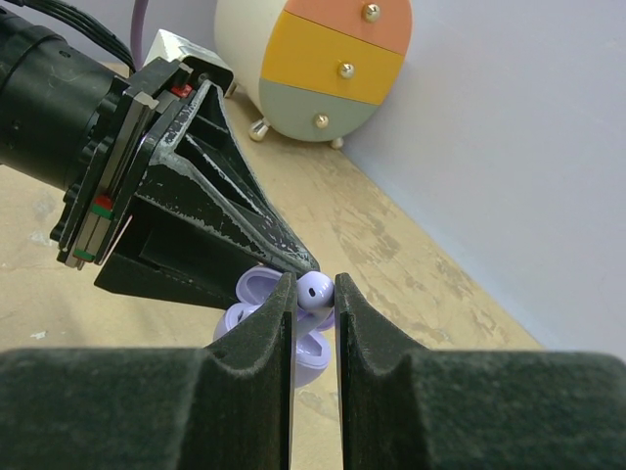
Need depth of the lilac earbud at column 316, row 291 from the camera.

around 14.2cm

Need depth of the case at column 249, row 289 from the camera.

around 16.3cm

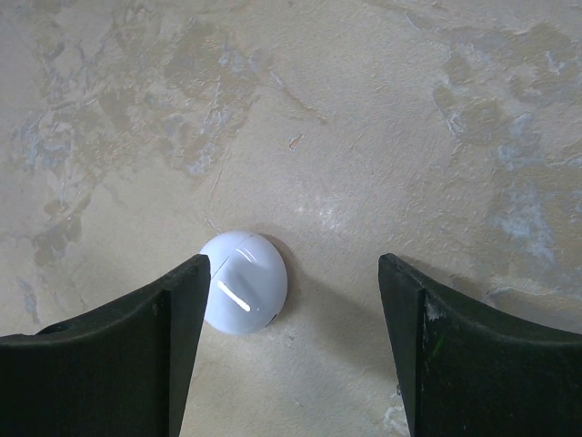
Need depth of the white case at column 244, row 281 from the camera.

around 16.0cm

Need depth of the point at column 532, row 260 from the camera.

around 13.1cm

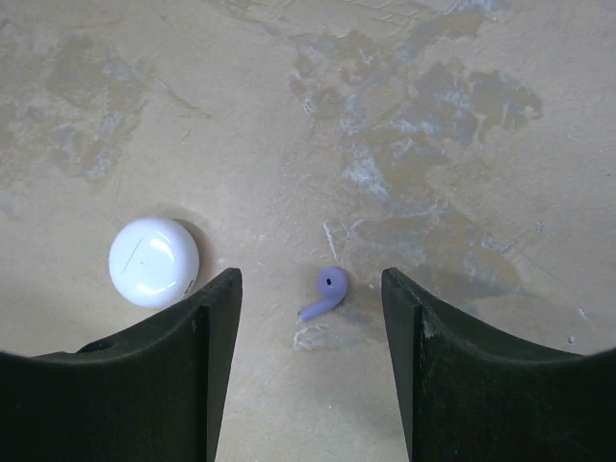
Need depth of the point at column 121, row 95 from the camera.

around 22.6cm

Need depth of the point at column 374, row 322 from the camera.

around 19.3cm

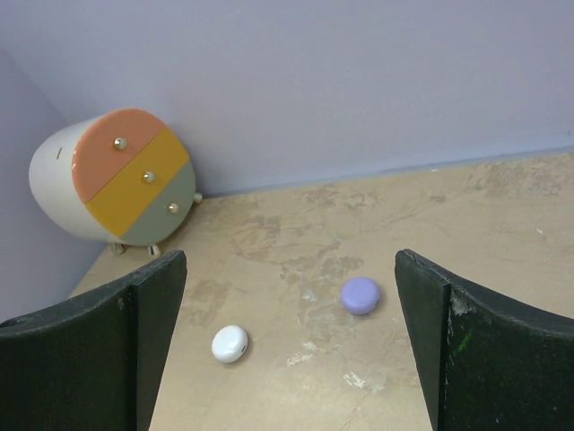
Need depth of the white case at column 230, row 343 from the camera.

around 45.6cm

Need depth of the point at column 43, row 57 from the camera.

around 66.7cm

